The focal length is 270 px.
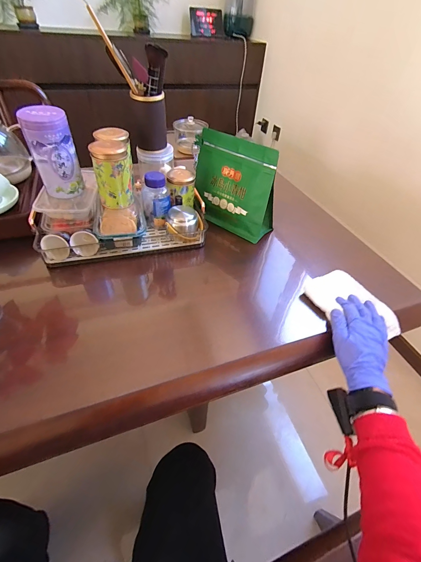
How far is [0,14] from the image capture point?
4.947 ft

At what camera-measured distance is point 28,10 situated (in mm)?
1507

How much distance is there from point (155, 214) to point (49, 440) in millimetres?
459

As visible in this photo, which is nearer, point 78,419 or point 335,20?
point 78,419

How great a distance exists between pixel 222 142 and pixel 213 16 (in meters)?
1.948

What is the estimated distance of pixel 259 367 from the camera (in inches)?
18.01

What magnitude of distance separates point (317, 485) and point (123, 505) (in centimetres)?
65.2

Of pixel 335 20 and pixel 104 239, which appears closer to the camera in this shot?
pixel 104 239

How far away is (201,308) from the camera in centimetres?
288.5

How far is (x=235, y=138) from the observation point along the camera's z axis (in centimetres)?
61.8

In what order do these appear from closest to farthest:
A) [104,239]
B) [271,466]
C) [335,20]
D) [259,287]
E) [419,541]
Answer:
[419,541] → [104,239] → [271,466] → [335,20] → [259,287]

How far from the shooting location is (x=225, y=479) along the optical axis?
38.28 inches

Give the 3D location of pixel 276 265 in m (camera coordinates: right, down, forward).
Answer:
(0.593, -0.141, 2.393)

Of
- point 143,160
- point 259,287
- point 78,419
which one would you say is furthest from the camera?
point 259,287

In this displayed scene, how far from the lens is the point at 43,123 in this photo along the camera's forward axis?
493 mm

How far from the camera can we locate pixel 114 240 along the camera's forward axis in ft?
1.859

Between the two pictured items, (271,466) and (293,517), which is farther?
(271,466)

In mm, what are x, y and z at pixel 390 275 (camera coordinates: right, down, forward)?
(449, -13, 669)

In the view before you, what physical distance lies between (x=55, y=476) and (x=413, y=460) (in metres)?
1.083

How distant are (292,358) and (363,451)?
160 millimetres

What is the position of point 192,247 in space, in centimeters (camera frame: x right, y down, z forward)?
(-4.1, -7.9, 63.3)

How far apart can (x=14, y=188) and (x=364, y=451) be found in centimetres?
85.2

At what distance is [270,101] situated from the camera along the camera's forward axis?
6.260ft
